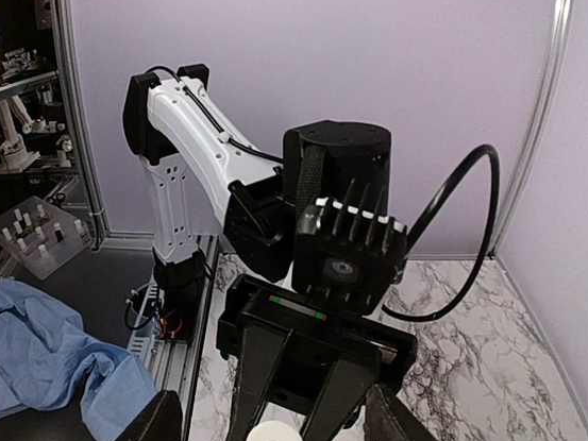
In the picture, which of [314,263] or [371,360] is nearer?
[314,263]

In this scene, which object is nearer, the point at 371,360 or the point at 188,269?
the point at 371,360

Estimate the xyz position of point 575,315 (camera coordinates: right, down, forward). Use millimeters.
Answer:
(585, 192, 588)

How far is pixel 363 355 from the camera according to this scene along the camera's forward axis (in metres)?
0.160

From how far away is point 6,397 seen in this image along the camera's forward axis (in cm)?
42.3

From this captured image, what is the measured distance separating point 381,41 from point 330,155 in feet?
1.818

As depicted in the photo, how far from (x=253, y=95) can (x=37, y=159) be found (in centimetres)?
97.6

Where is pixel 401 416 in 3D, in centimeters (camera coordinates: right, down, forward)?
(2.6, 4.6, 7.5)

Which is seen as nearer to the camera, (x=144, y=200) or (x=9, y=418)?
(x=9, y=418)

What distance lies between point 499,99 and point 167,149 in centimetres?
71.0

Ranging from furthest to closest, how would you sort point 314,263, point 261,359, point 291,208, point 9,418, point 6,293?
point 6,293
point 9,418
point 291,208
point 261,359
point 314,263

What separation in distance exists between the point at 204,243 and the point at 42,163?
31.58 inches

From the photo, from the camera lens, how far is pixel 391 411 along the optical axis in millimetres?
78

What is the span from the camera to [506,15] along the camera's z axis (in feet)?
1.996

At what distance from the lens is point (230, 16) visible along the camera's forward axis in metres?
0.599

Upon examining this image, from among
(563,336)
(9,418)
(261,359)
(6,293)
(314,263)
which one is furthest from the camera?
(563,336)

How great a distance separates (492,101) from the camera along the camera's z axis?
28.21 inches

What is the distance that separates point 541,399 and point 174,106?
0.764 m

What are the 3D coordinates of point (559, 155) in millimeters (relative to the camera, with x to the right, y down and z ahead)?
(600, -144, 670)

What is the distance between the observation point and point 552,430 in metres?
0.469

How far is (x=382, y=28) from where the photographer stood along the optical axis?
2.056 ft

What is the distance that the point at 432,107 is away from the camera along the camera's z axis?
72.1 centimetres

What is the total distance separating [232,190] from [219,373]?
387 millimetres
